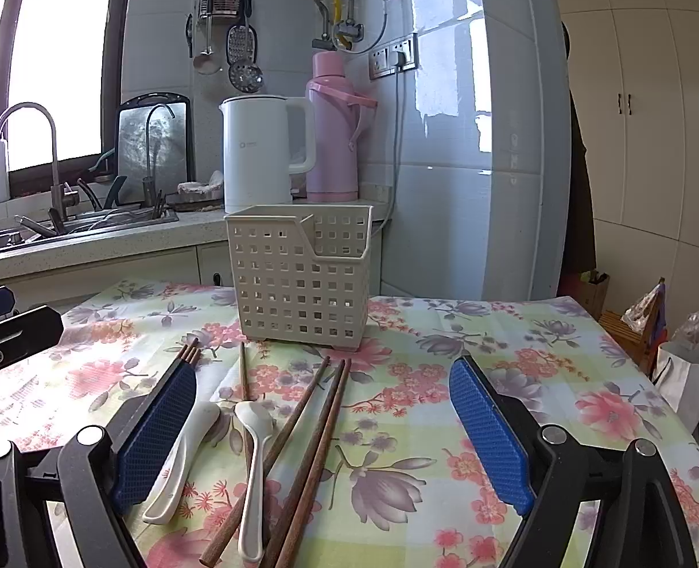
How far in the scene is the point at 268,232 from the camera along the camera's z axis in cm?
35.2

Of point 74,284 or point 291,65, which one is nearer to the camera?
point 74,284

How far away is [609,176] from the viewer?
1.707 meters

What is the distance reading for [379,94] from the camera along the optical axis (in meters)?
0.780

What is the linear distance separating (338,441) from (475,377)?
187 millimetres

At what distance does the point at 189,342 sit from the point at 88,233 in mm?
409

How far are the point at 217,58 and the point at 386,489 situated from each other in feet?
3.515

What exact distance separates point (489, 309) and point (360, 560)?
0.400 m

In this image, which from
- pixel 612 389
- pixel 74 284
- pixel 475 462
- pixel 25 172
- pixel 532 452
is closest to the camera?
pixel 532 452

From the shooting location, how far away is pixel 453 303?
510 mm

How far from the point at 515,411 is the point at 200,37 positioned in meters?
1.181

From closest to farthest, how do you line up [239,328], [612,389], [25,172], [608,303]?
1. [612,389]
2. [239,328]
3. [25,172]
4. [608,303]

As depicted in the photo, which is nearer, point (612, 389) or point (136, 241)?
point (612, 389)

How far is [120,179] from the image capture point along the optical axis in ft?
2.810

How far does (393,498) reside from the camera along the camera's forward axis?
20.5 centimetres

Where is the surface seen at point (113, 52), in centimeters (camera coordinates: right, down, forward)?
(-82.9, -82.7, 85.1)

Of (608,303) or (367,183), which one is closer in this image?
(367,183)

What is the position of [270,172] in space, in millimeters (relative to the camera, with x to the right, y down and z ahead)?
(-159, -227, 684)

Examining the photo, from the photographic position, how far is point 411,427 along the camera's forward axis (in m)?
0.273

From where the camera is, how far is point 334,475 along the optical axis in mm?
225

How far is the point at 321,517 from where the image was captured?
19.0cm

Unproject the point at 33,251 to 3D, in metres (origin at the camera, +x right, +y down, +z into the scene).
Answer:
(-0.581, -0.053, 0.458)

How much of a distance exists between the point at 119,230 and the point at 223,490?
1.951ft
